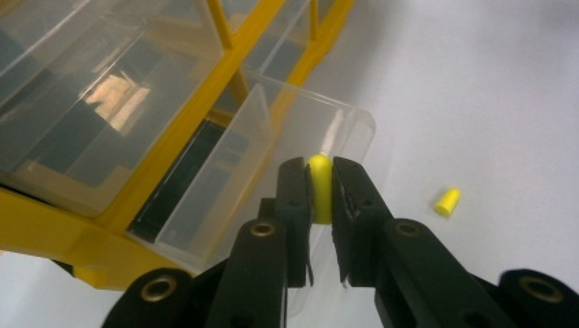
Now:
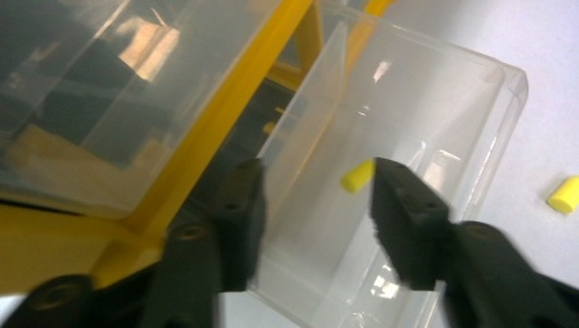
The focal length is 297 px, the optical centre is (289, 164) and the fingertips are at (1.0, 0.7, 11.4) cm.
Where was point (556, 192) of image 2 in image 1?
[439, 201]
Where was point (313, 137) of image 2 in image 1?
[252, 168]
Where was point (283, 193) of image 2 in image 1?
[228, 214]
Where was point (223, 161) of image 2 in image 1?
[171, 186]
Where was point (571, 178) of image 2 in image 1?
[450, 190]
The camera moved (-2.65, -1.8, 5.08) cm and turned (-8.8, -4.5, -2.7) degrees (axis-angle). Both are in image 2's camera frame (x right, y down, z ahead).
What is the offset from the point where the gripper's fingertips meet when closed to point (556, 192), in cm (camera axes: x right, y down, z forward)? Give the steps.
Same point in image 1: (439, 201)
Lens distortion: small
Without the rotation = (439, 201) rotated by (8.8, 4.5, 2.7) degrees = (467, 164)
Shift in x = 467 − 556 = -89 px
Pixels from centre = 467 − 289 = 178 px
Depth = (focal length × move right − pixels from centre × move ahead) / shift = (297 × (-2.65) − 178 × 5.08) / (-89) = (-787.05 − 904.24) / (-89) = -1691.29 / (-89) = 19.0 cm
Right of the camera ≈ 17.3 cm
Down from the camera ≈ 1.9 cm
From the fingertips = (right, down, depth) − fingertips = (17.3, 1.9, 19.0) − (1.0, 0.7, 11.4) = (16.3, 1.2, 7.6) cm
Would closing now pinch that exact spot? no
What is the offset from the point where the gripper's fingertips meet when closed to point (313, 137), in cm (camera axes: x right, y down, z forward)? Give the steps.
Same point in image 1: (252, 168)
Lens distortion: small
Without the rotation = (252, 168) rotated by (8.8, 4.5, 2.7) degrees = (276, 121)
Shift in x = 276 − 313 = -37 px
Pixels from centre = 276 − 289 = -13 px
Depth = (focal length × move right − pixels from centre × move ahead) / shift = (297 × (-2.65) − (-13) × 5.08) / (-37) = (-787.05 − (-66.04)) / (-37) = -721.01 / (-37) = 19.5 cm
Right of the camera = (x − centre x) × depth / focal length = (313 − 289) × 19.5 / 297 = 1.6 cm
Down from the camera = (y − centre y) × depth / focal length = (137 − 164) × 19.5 / 297 = -1.8 cm
From the fingertips = (right, down, depth) − fingertips = (1.6, -1.8, 19.5) − (1.0, 0.7, 11.4) = (0.6, -2.5, 8.1) cm
Would closing now pinch that exact spot? no
